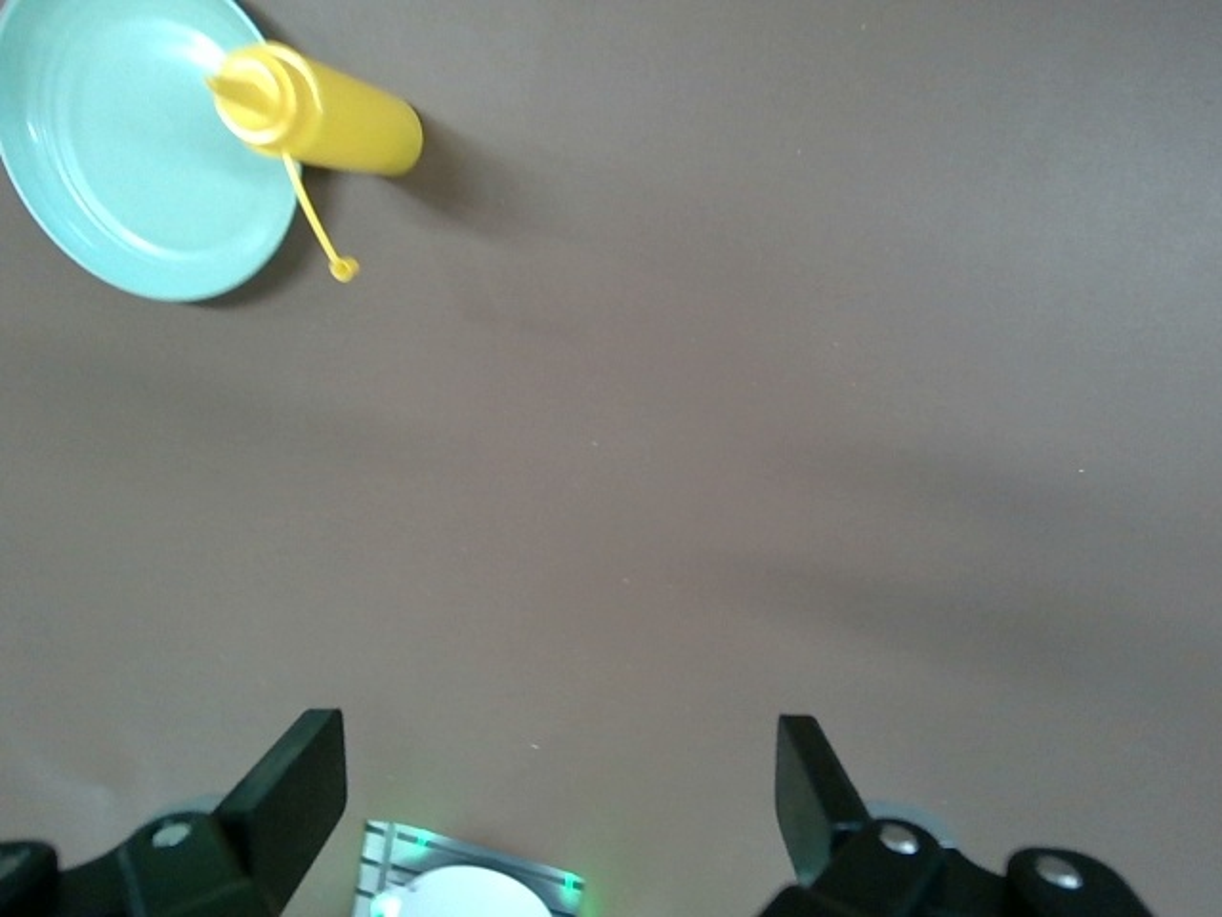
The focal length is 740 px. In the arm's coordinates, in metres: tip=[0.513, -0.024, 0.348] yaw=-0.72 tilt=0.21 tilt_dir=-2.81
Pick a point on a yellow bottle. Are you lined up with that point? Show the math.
Yellow bottle: pixel (291, 106)
Going straight down, the gripper lands at: (647, 400)
Error right in the image ≈ -0.150 m
Error up in the image ≈ 0.161 m
Image right, in the arm's axes = (cos(yaw), sin(yaw)) = (cos(-0.72), sin(-0.72)) = (0.752, -0.659)
Image up, in the arm's axes = (-sin(yaw), cos(yaw)) = (0.659, 0.752)
Move = error right × image right + error up × image up = -0.150 × (0.752, -0.659) + 0.161 × (0.659, 0.752) = (-0.007, 0.220) m
Target = tip + move = (0.513, -0.024) + (-0.007, 0.220) = (0.506, 0.196) m
Length of the move = √((-0.007)² + 0.220²) = 0.220 m
Lined up (within 0.02 m)? 0.220 ≥ 0.02, so no
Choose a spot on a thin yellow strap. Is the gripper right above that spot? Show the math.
Thin yellow strap: pixel (346, 268)
Going straight down, the gripper lands at: (647, 400)
Error right in the image ≈ -0.143 m
Error up in the image ≈ 0.092 m
Image right, in the arm's axes = (cos(yaw), sin(yaw)) = (cos(-0.72), sin(-0.72)) = (0.752, -0.659)
Image up, in the arm's axes = (-sin(yaw), cos(yaw)) = (0.659, 0.752)
Move = error right × image right + error up × image up = -0.143 × (0.752, -0.659) + 0.092 × (0.659, 0.752) = (-0.047, 0.163) m
Target = tip + move = (0.513, -0.024) + (-0.047, 0.163) = (0.466, 0.139) m
Length of the move = √((-0.047)² + 0.163²) = 0.170 m
Lined up (within 0.02 m)? 0.170 ≥ 0.02, so no
